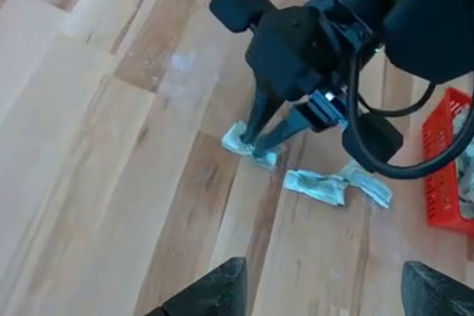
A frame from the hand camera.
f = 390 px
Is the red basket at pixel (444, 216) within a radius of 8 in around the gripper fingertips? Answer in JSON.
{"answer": false}
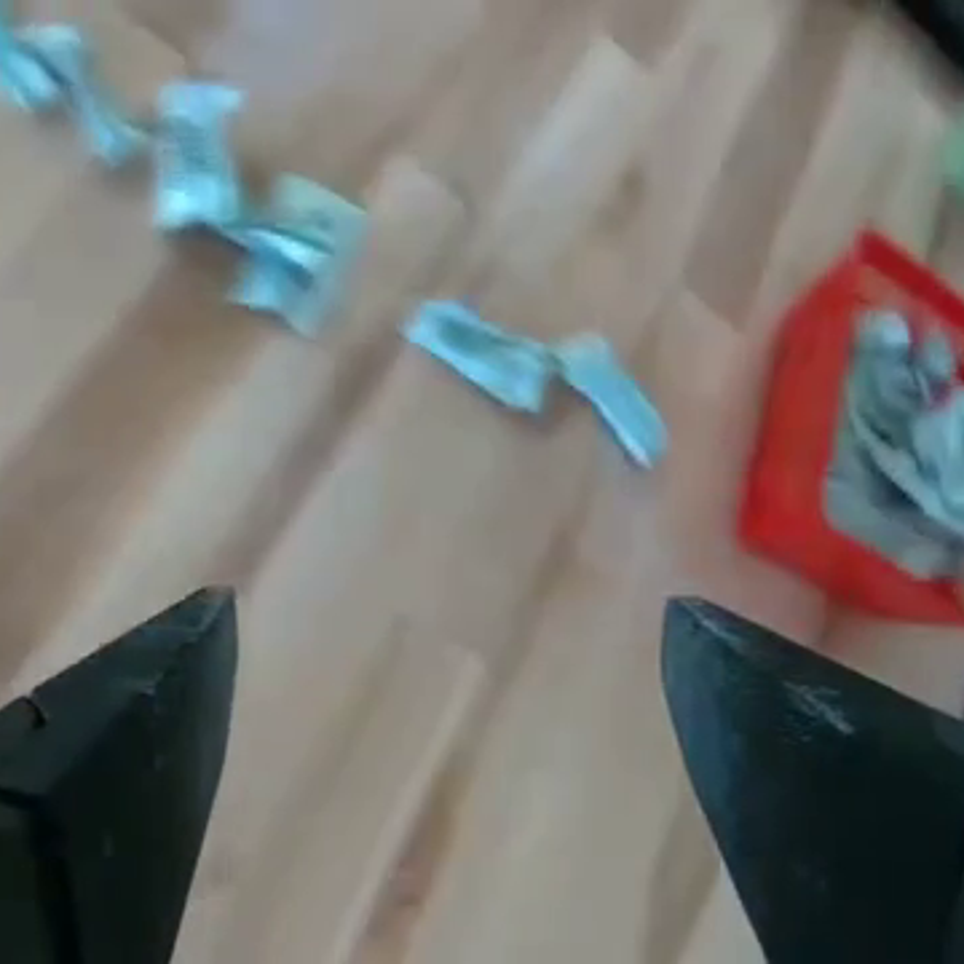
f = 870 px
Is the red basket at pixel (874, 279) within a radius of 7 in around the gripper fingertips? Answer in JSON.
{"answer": false}
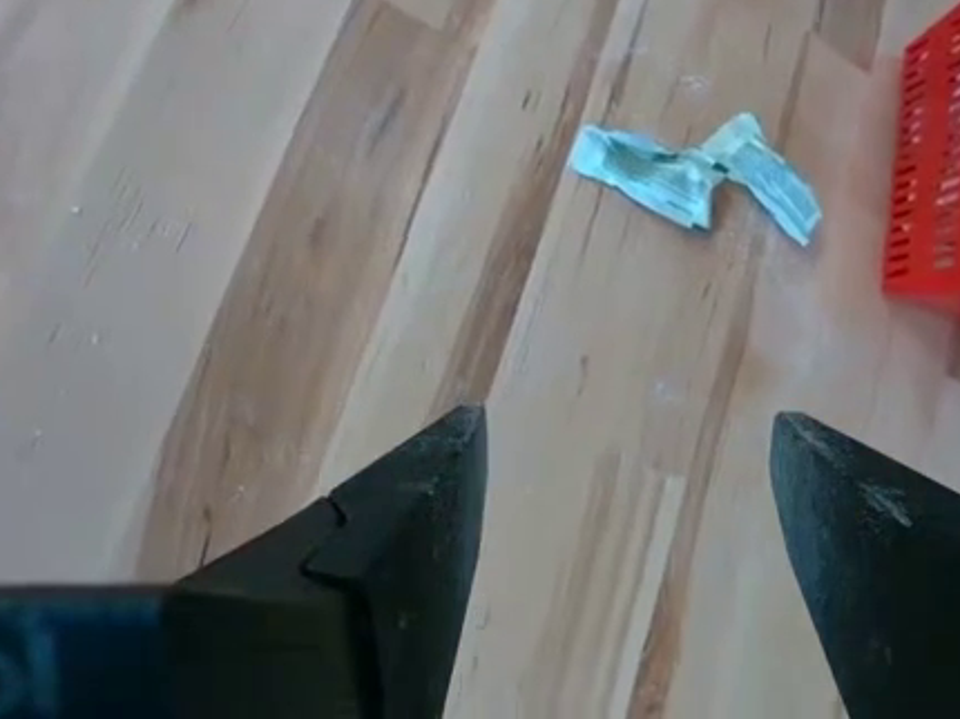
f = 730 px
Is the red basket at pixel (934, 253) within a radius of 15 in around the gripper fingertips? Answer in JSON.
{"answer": true}
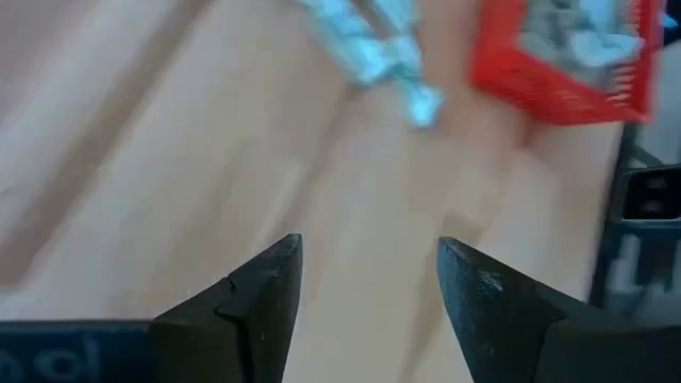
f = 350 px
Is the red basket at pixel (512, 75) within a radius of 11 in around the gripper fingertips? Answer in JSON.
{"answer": true}
